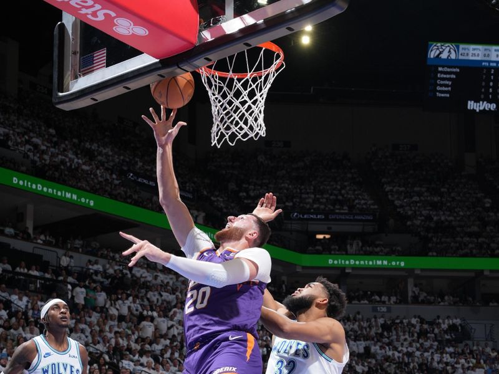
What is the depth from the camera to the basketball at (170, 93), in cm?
502.7
